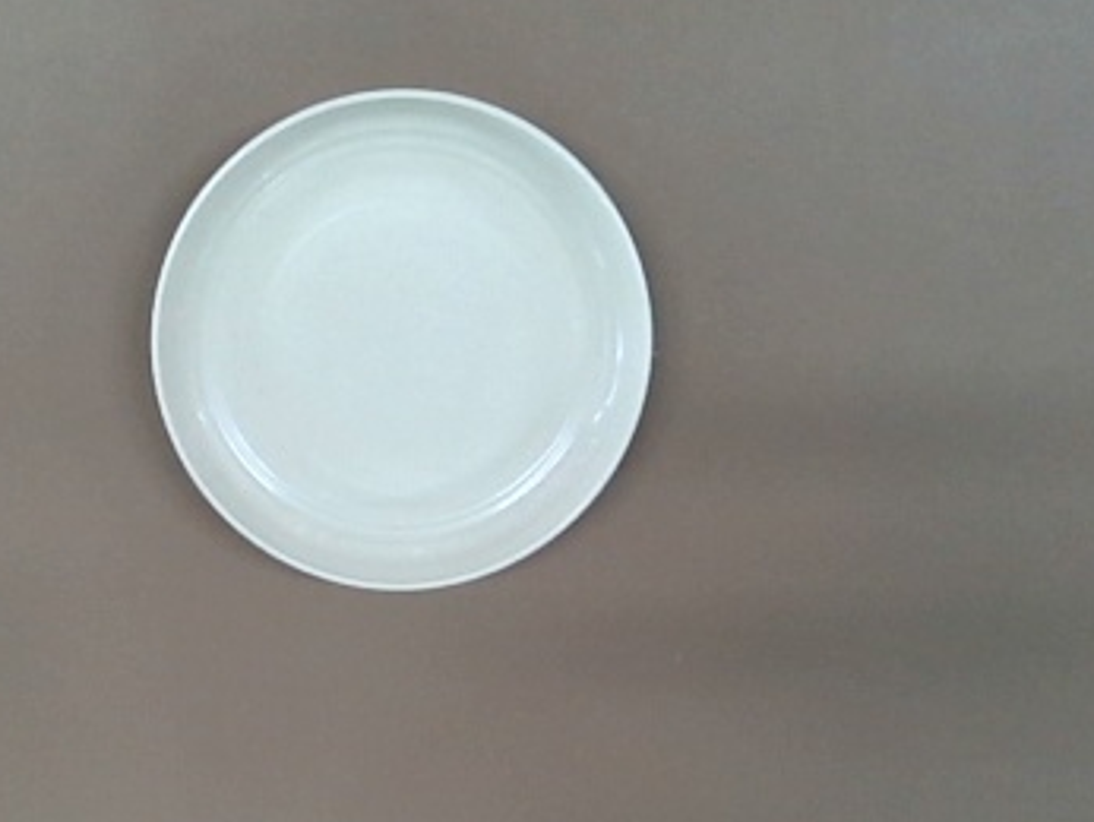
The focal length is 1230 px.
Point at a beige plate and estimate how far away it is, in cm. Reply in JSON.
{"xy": [403, 339], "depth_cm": 50.4}
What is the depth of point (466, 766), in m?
0.577
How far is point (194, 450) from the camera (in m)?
0.505
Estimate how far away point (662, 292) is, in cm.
50.0
